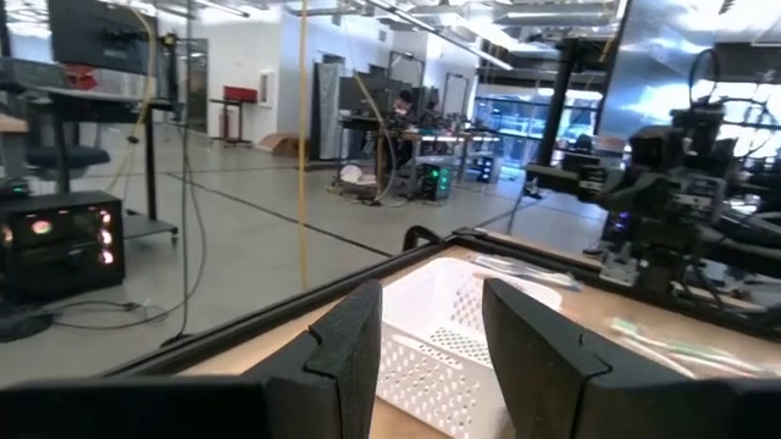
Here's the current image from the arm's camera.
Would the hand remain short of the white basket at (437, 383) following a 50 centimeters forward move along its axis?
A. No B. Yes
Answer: A. No
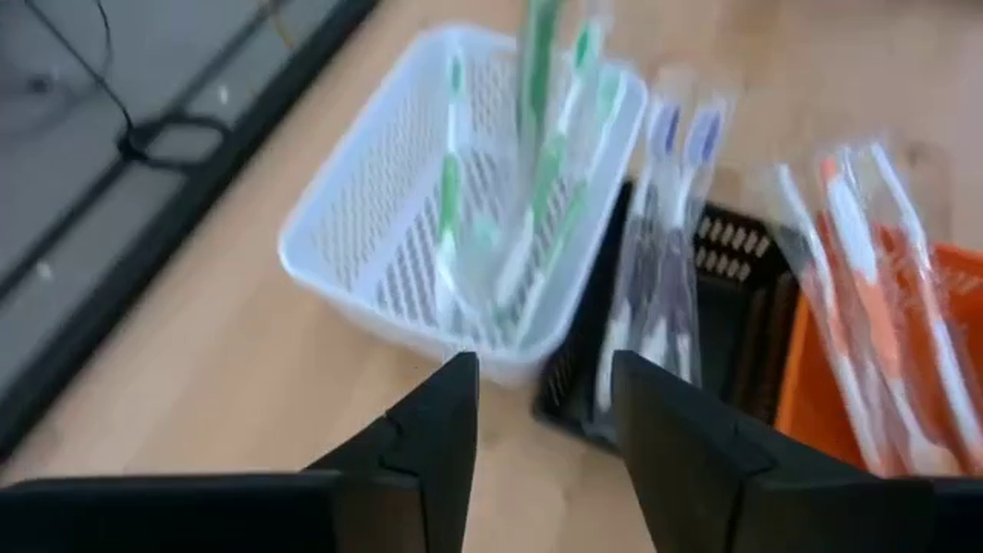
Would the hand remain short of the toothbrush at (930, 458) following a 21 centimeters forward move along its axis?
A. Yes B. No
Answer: B. No
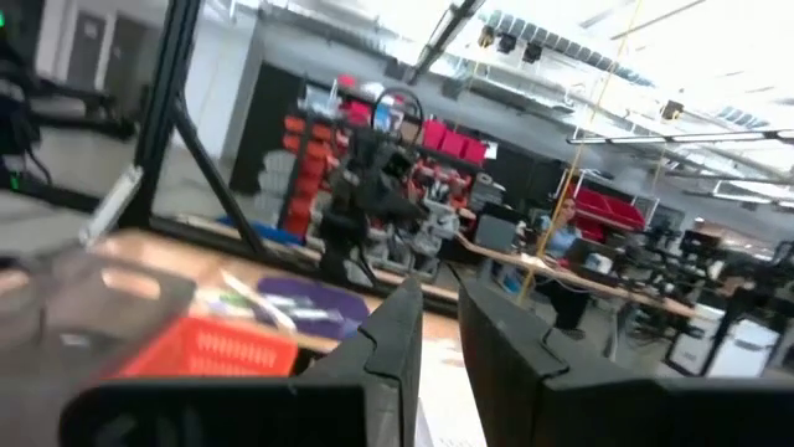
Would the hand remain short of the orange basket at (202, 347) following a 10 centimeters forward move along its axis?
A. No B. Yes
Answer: B. Yes
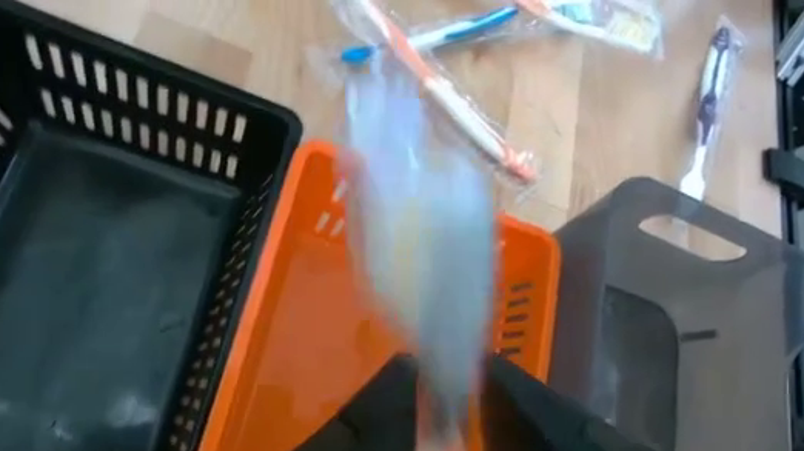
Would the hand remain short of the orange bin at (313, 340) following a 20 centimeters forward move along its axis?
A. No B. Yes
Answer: A. No
